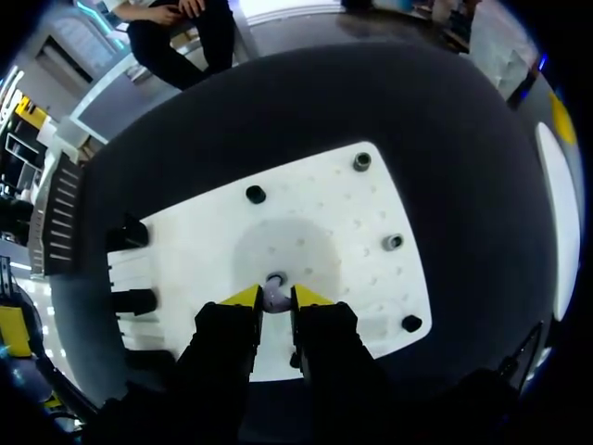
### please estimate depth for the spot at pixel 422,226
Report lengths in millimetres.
119

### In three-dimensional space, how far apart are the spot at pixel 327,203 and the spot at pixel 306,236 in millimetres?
27

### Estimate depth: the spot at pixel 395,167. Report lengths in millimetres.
133

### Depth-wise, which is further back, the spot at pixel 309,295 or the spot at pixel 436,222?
spot at pixel 436,222

